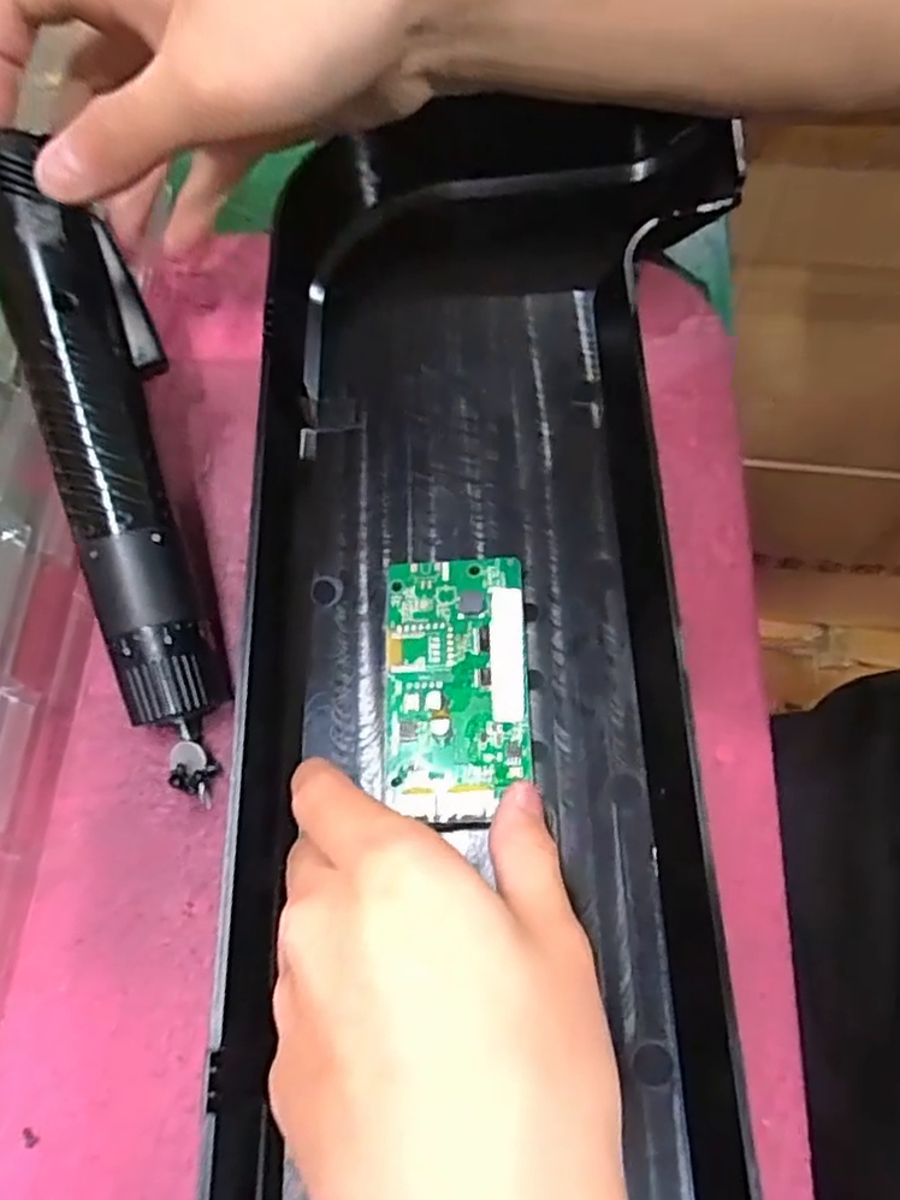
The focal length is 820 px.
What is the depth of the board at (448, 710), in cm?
27.7
